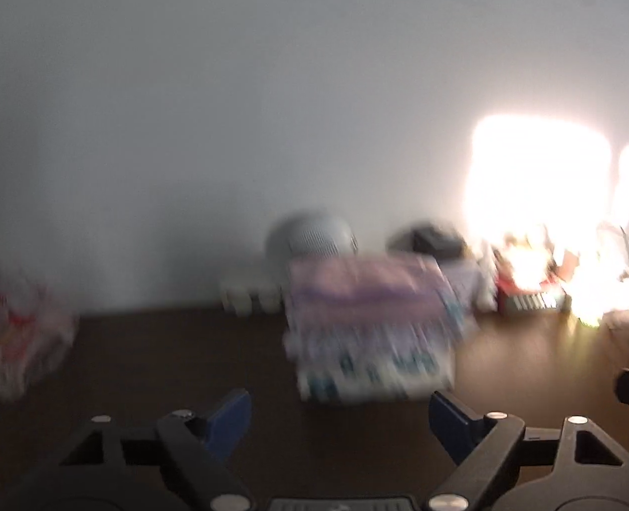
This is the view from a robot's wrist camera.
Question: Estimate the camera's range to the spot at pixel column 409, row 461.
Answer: 0.270 m

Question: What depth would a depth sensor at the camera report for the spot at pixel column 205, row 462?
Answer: 0.071 m

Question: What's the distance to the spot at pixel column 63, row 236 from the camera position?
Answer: 0.492 m

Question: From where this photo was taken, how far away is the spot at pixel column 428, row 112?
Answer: 0.447 m

